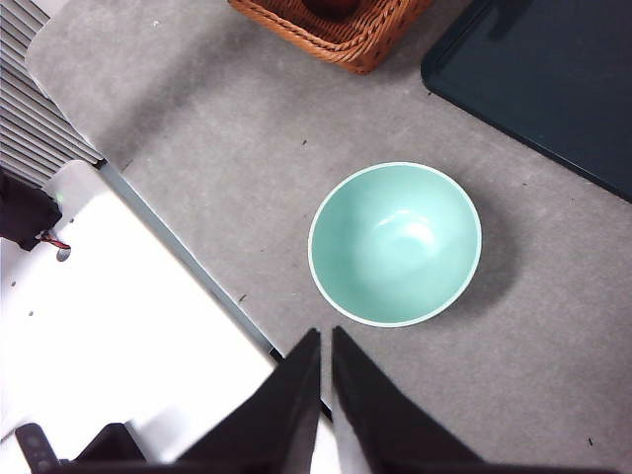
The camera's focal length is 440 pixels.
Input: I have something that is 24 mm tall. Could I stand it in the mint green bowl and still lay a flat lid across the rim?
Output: Yes
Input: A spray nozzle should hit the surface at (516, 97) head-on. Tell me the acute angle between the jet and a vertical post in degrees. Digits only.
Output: 1
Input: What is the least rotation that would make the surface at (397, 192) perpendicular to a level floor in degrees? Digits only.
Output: 25
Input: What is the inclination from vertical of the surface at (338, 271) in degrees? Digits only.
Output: 31
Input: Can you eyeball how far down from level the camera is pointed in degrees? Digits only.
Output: 62
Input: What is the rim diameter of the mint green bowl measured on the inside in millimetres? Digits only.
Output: 117
